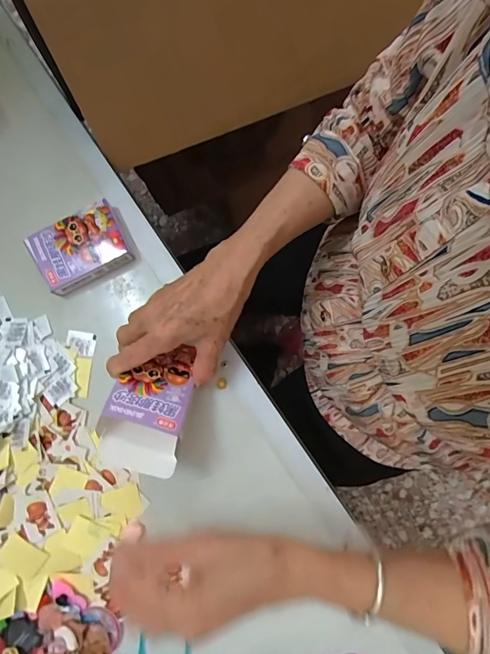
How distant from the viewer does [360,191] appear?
0.361 m

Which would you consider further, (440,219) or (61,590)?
(61,590)

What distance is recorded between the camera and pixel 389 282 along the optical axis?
0.293m

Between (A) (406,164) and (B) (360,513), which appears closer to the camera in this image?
(A) (406,164)

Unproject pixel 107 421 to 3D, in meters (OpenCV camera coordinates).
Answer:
(-0.114, 0.078, 0.318)

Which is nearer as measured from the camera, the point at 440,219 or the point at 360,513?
the point at 440,219

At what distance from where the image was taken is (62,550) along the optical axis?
36.5cm

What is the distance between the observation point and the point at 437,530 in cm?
92.8

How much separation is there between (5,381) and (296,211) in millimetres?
330

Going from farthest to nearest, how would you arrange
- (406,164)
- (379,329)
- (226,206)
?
(226,206) > (379,329) > (406,164)

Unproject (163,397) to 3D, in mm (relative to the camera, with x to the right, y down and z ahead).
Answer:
(-71, 61, 337)

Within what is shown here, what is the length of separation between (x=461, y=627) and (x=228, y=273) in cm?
28.8

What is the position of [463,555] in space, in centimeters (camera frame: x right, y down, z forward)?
(16.0, 16.7, 28.2)

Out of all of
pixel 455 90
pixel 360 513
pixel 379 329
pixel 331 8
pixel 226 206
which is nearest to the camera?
pixel 455 90

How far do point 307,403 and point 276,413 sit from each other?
0.189 meters

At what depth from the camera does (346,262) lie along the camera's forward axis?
0.405 metres

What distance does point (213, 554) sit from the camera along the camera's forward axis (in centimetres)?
25.1

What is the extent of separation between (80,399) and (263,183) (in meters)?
0.587

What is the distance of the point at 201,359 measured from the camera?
0.338m

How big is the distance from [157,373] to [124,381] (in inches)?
1.14

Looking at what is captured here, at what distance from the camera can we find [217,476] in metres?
0.375

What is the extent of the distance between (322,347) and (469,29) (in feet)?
0.944

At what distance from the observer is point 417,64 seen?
0.882ft
